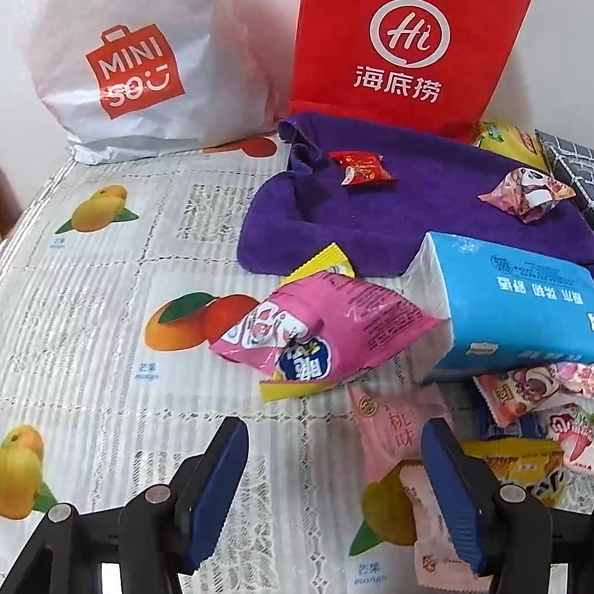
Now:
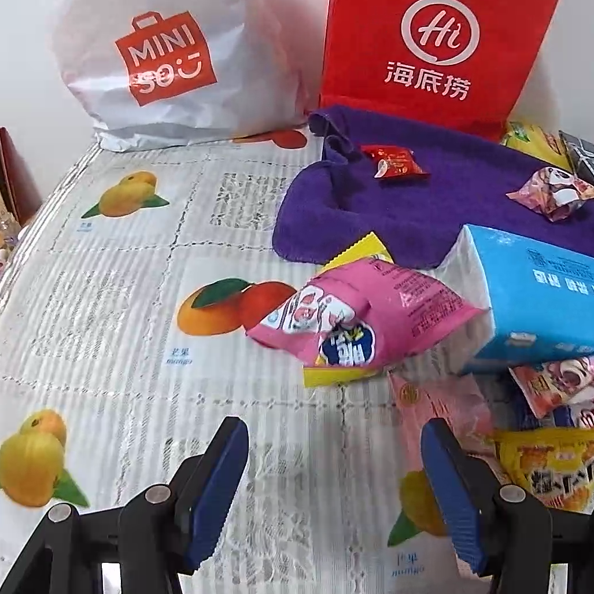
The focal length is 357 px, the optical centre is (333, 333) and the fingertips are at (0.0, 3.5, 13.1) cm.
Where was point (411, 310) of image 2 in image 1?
[366, 324]
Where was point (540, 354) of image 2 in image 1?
[504, 362]
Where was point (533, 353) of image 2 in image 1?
[496, 361]
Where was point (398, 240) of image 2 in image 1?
[362, 249]
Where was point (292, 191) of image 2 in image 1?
[256, 203]
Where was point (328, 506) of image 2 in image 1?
[290, 516]
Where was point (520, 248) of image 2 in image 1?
[485, 255]
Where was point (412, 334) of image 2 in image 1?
[368, 347]
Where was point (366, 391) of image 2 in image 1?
[328, 403]
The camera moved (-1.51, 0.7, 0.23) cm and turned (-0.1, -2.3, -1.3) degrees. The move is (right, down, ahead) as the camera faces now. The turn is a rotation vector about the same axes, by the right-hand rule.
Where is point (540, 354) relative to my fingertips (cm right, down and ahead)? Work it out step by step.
Same point in image 1: (504, 362)
Lens distortion: too large to triangulate
Estimated depth ≈ 18.7 cm
Right of the camera ≈ 12.3 cm
Down from the camera ≈ 1.3 cm
Offset = (right, down, depth) - fingertips = (12.3, 1.3, 18.7) - (0.0, 3.5, 13.1) = (12.3, -2.2, 5.6) cm
Between the fingers? no
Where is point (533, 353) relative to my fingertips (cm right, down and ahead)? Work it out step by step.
Same point in image 1: (496, 361)
Lens distortion: too large to triangulate
Estimated depth ≈ 18.6 cm
Right of the camera ≈ 11.8 cm
Down from the camera ≈ 1.2 cm
Offset = (right, down, depth) - fingertips = (11.8, 1.2, 18.6) - (0.0, 3.5, 13.1) = (11.8, -2.3, 5.5) cm
Between the fingers? no
